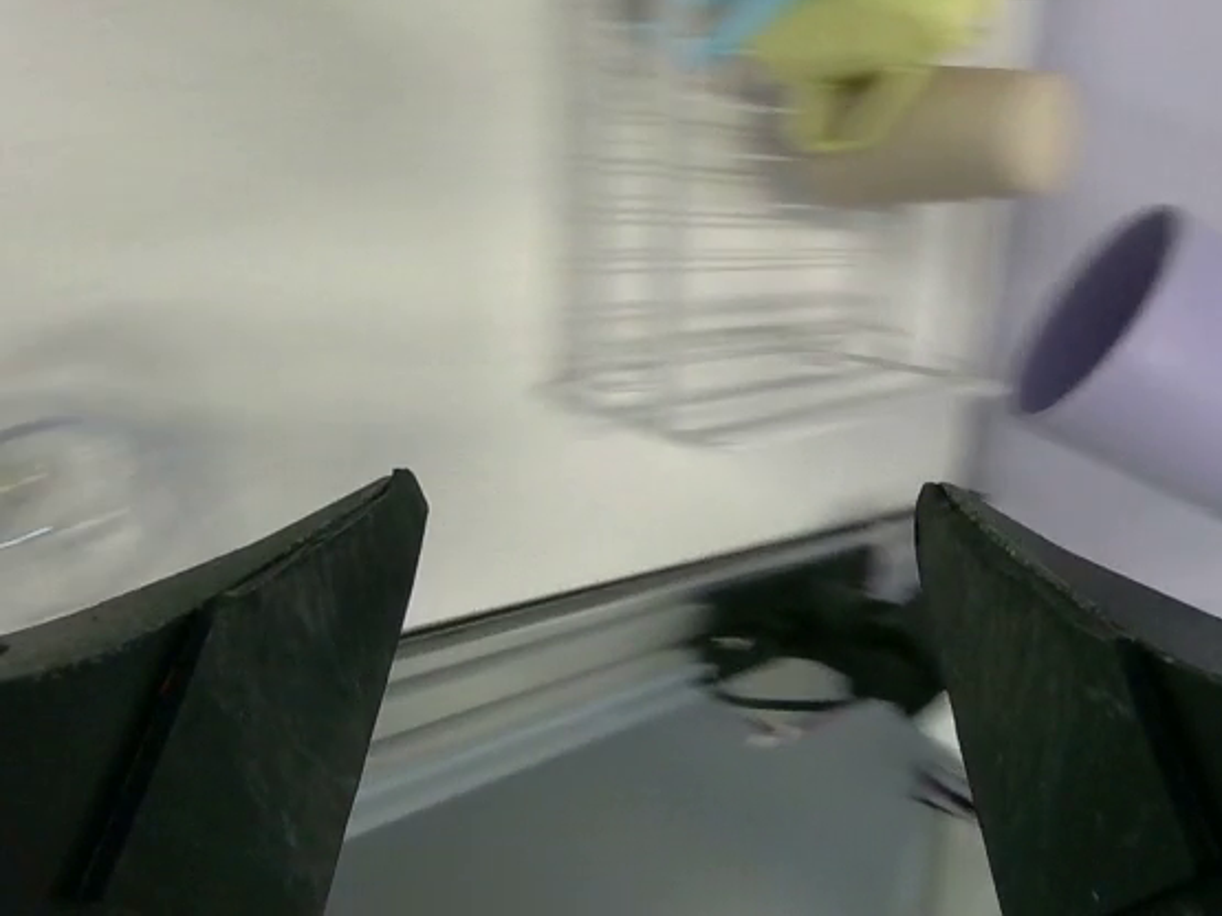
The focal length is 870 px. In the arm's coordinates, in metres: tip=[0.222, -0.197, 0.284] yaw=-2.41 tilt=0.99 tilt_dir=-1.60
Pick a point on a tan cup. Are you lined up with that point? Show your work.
Tan cup: pixel (991, 133)
Spot straight below the gripper: (181, 324)
Offset right in the picture ≈ 0.323 m
Offset up in the picture ≈ 0.083 m
Picture right, in the arm's axes = (cos(yaw), sin(yaw)) = (cos(-2.41), sin(-2.41)) = (-0.744, -0.668)
Picture up, in the arm's axes = (-sin(yaw), cos(yaw)) = (0.668, -0.744)
Move = offset right × picture right + offset up × picture up = 0.323 × (-0.744, -0.668) + 0.083 × (0.668, -0.744) = (-0.185, -0.278) m
Goal = tip + move = (0.222, -0.197) + (-0.185, -0.278) = (0.037, -0.475) m
Distance to move = √((-0.185)² + (-0.278)²) = 0.334 m
Lined up (within 0.02 m)? 0.334 ≥ 0.02, so no
